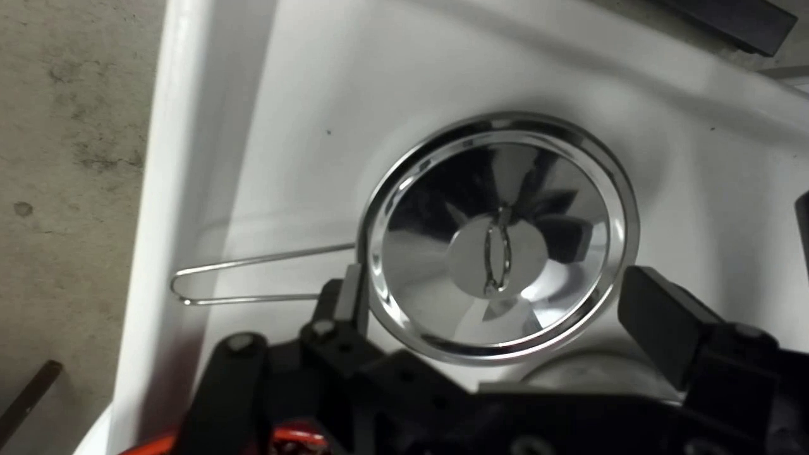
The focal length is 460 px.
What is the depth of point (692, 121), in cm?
17.4
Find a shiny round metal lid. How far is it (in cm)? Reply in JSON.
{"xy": [498, 236], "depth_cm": 16.6}
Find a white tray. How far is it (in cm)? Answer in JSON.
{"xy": [307, 86], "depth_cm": 16.5}
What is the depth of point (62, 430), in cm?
122.4
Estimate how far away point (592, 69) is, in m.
0.162
